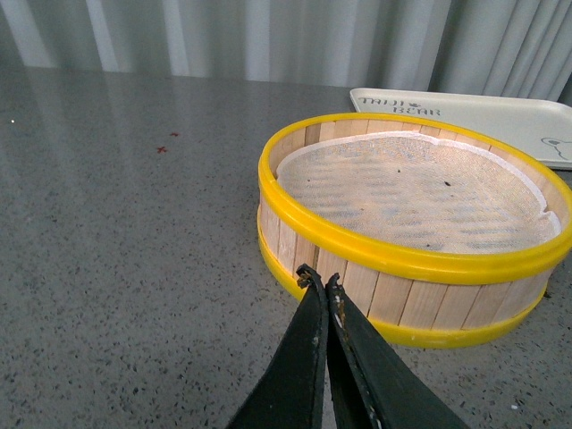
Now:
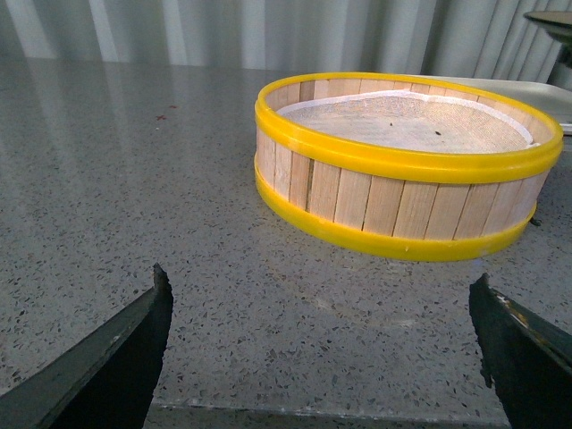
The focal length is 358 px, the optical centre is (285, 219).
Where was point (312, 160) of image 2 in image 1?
[317, 247]
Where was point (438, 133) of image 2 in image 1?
[447, 184]
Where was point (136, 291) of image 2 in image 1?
[135, 391]
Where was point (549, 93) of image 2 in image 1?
[561, 112]
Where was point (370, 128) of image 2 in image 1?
[377, 176]
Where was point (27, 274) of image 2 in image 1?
[24, 368]
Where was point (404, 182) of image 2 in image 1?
[412, 281]
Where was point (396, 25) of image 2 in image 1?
[404, 38]
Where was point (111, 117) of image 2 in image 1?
[111, 149]
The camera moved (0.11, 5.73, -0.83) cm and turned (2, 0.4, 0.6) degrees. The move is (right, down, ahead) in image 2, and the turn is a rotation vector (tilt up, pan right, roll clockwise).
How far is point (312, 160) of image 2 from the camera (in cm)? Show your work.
Same point in image 1: (317, 247)
Lens distortion: small
Corrected for the turn = (317, 247) rotated by (-2, -0.4, -0.6) degrees = (315, 259)
Disparity in y = 259 − 160 = 99 px
Pixels from centre = 259 − 219 = 40 px
Depth = (focal length × move down − pixels from centre × move ahead) ÷ disparity = (358 × 5.73 − 40 × (-0.83)) ÷ 99 = (2051.34 − (-33.2)) ÷ 99 = 2084.54 ÷ 99 = 21.1 cm
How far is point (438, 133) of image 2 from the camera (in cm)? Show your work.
Same point in image 1: (447, 184)
Lens distortion: small
Corrected for the turn = (447, 184) rotated by (-2, -0.4, -0.6) degrees = (443, 195)
Disparity in y = 195 − 133 = 62 px
Pixels from centre = 195 − 219 = -24 px
Depth = (focal length × move down − pixels from centre × move ahead) ÷ disparity = (358 × 5.73 − (-24) × (-0.83)) ÷ 62 = (2051.34 − 19.92) ÷ 62 = 2031.42 ÷ 62 = 32.8 cm
